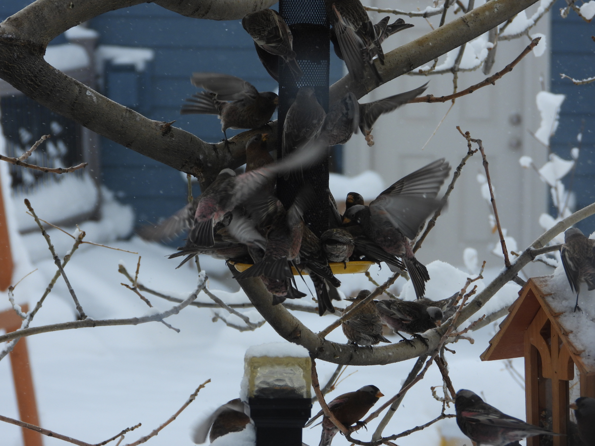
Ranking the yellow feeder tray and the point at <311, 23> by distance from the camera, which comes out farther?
the point at <311, 23>
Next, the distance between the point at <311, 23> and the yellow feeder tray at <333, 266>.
16.4 inches
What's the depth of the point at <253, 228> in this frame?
39.8 inches
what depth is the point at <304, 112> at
41.4 inches
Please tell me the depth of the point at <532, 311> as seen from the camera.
46.6 inches
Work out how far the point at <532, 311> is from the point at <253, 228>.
18.7 inches
